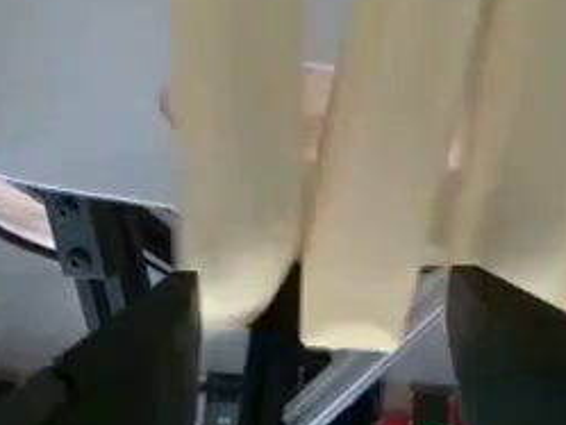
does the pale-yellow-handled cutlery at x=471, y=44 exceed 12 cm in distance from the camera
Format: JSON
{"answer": false}

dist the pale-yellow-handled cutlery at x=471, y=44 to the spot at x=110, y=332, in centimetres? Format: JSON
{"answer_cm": 5.6}

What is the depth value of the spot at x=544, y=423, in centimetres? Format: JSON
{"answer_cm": 7.9}

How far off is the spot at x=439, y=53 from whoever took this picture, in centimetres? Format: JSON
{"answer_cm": 8.9}

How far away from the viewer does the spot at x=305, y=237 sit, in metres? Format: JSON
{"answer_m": 0.113}

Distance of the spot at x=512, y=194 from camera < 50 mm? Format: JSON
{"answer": false}

